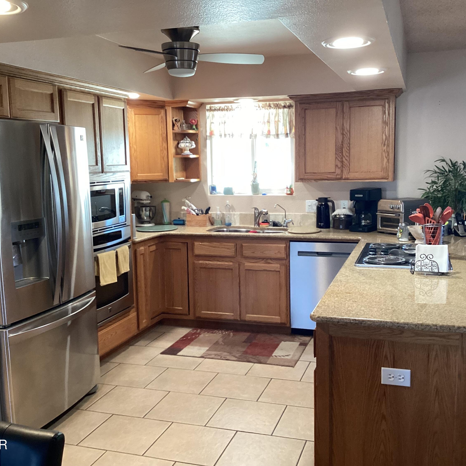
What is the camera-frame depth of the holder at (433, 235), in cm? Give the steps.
Edge pixels: (432, 223), (432, 244)
Physical span across the line of sight ≈ 15.5 cm
Apparent span = 244 − 223 = 21 px
Focal length ≈ 560 px
Depth = focal length × physical span / apparent span = 560 × 15.5 / 21 = 413.3 cm
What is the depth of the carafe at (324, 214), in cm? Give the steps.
Edge pixels: (325, 197), (325, 228)
Physical span across the line of sight ≈ 29.3 cm
Apparent span = 228 − 197 = 31 px
Depth = focal length × physical span / apparent span = 560 × 29.3 / 31 = 529.3 cm
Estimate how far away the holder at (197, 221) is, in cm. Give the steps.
Edge pixels: (185, 220), (212, 220)
Physical span across the line of sight ≈ 26.1 cm
Apparent span = 212 − 185 = 27 px
Depth = focal length × physical span / apparent span = 560 × 26.1 / 27 = 541.3 cm
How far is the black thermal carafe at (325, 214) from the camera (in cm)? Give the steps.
Edge pixels: (326, 197), (325, 228)
Physical span across the line of sight ≈ 29.4 cm
Apparent span = √((326 − 325)² + (228 − 197)²) = 31 px
Depth = focal length × physical span / apparent span = 560 × 29.4 / 31 = 531.1 cm
